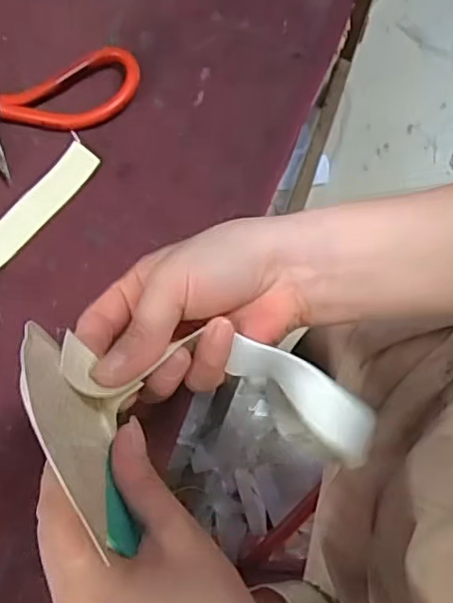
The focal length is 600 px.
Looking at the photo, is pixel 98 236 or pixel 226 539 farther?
pixel 226 539

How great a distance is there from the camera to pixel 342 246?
287 millimetres

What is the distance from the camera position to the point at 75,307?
38.2 centimetres

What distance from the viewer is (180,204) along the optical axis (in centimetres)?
41.6

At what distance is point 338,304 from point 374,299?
0.018m

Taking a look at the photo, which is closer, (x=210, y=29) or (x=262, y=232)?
(x=262, y=232)

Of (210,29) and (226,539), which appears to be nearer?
(210,29)

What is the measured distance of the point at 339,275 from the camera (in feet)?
0.949

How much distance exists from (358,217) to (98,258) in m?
0.177

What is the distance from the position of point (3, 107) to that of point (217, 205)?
0.170m

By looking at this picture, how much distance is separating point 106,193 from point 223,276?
172 millimetres

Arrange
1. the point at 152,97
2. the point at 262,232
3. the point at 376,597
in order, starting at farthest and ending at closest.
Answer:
the point at 152,97 > the point at 376,597 > the point at 262,232

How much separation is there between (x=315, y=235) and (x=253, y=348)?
0.197ft

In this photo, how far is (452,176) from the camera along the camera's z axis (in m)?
1.262

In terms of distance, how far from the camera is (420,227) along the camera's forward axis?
0.291m

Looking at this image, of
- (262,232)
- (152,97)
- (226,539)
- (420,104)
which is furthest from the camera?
(420,104)

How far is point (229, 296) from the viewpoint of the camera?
279mm

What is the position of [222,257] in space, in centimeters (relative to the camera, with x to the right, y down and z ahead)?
(-0.2, -1.9, 27.2)

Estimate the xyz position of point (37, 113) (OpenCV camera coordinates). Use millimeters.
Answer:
(-134, -132, 433)

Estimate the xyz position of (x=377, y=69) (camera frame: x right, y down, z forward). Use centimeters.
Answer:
(32.1, -49.3, 136.6)

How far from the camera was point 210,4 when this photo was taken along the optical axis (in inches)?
19.54

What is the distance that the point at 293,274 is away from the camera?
0.933 ft

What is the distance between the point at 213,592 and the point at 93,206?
0.871ft
